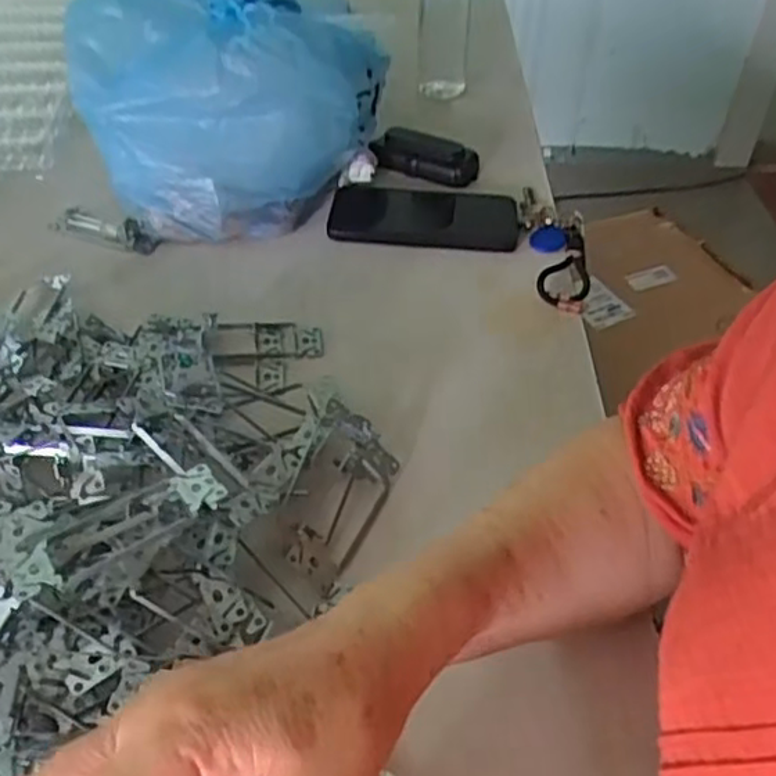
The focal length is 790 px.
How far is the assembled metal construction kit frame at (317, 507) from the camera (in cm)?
48.1
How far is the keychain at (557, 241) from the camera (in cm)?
68.9
